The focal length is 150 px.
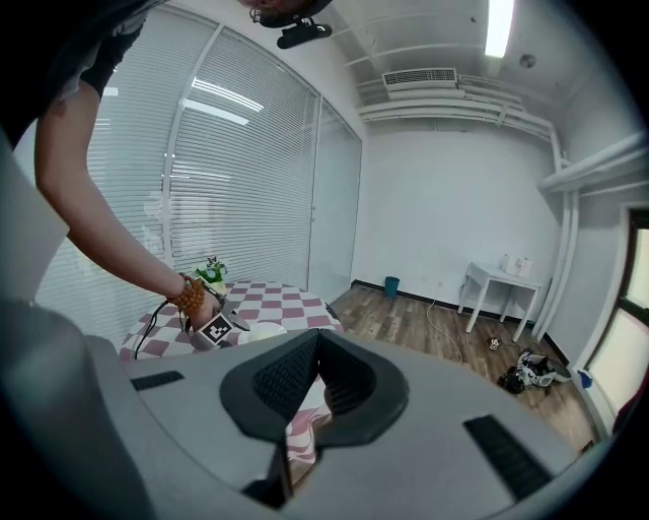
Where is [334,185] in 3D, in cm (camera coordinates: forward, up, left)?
(159.0, 79.5, -11.2)

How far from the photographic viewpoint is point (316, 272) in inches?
63.81

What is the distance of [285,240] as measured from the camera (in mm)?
1185

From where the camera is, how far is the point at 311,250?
1.49 metres

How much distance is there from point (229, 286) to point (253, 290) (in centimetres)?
14.5

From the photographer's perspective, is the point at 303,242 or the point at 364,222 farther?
the point at 364,222

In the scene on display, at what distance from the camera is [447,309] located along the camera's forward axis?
186.9 cm

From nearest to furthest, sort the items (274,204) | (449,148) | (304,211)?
(274,204)
(304,211)
(449,148)

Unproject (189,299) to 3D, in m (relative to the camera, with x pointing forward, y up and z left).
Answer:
(0.209, -0.072, 0.233)

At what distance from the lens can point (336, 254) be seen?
6.236 ft

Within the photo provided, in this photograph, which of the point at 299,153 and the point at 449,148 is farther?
the point at 449,148

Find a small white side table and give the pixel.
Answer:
(497, 279)

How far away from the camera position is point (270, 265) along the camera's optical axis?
43.57 inches

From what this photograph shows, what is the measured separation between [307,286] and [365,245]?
134.3 centimetres

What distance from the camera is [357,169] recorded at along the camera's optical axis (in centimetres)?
198.9

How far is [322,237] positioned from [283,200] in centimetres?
62.5

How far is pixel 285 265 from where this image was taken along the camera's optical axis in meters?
1.23

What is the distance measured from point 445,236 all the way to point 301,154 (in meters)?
2.08
